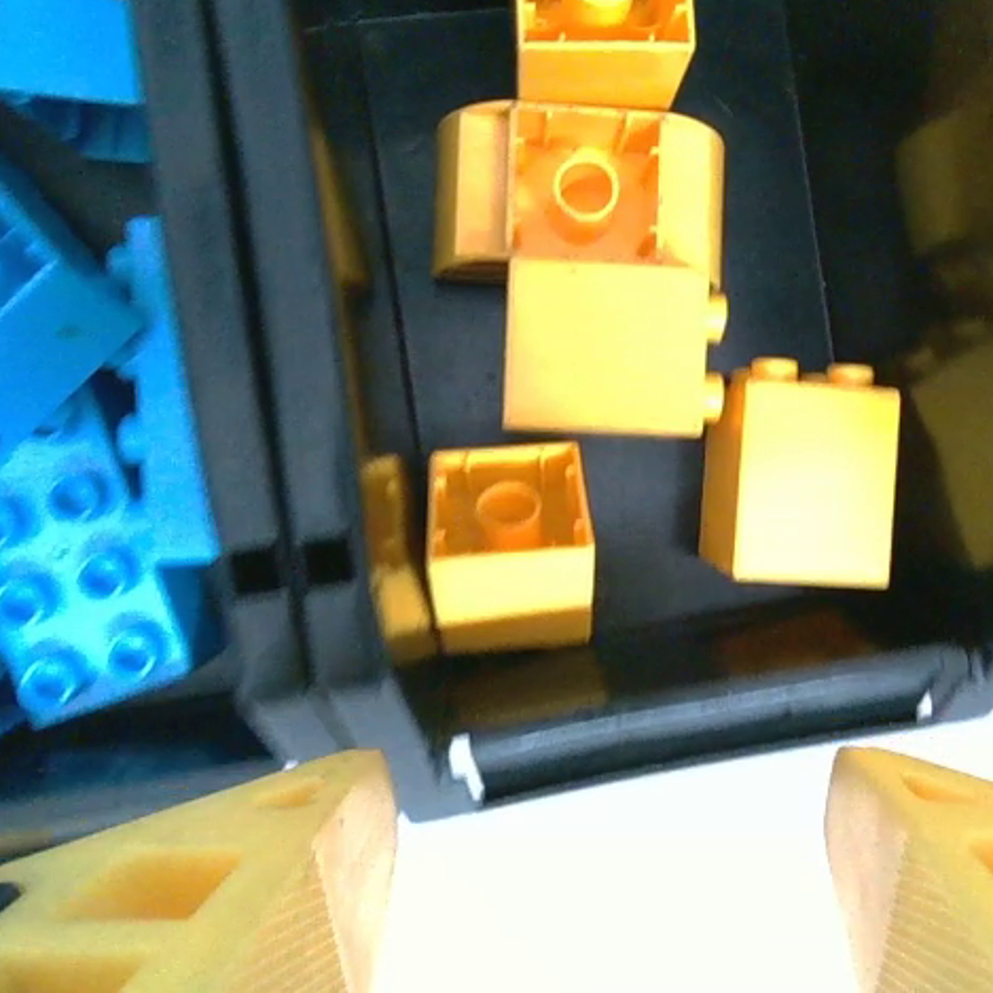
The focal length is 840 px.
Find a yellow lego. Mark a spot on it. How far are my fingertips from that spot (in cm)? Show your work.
Where the fingertips would meet: pixel (609, 793), depth ≈ 9.4 cm
Yellow lego: pixel (799, 464), depth ≈ 16.1 cm
Ahead = object depth − fingertip depth = 16.1 − 9.4 = 6.7 cm
Right of the fingertips ≈ 3.8 cm
Down from the fingertips ≈ -3.9 cm
Straight-line distance = √(ahead² + right² + down²) = √(6.7² + 3.8² + (-3.9)²) = 8.6 cm
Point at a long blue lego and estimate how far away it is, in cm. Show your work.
Pixel: (159, 441)
Edge pixels: (124, 245), (181, 561)
Size in the image = √((181 − 124)² + (561 − 245)²) = 321 px
Physical size ≈ 6.0 cm
Depth = focal length × physical size ÷ size in the image = 840 × 6.0 ÷ 321 = 15.7 cm
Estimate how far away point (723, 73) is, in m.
0.189
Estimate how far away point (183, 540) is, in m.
0.151
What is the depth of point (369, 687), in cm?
11.1
